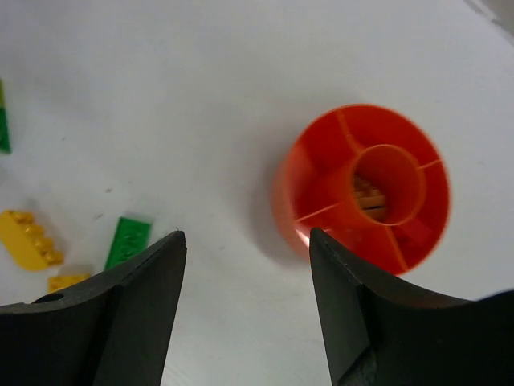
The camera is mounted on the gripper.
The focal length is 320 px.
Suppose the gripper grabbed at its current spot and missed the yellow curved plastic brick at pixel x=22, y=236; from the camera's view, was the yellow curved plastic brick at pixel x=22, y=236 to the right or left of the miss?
left

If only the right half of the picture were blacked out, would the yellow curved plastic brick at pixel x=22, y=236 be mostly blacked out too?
no

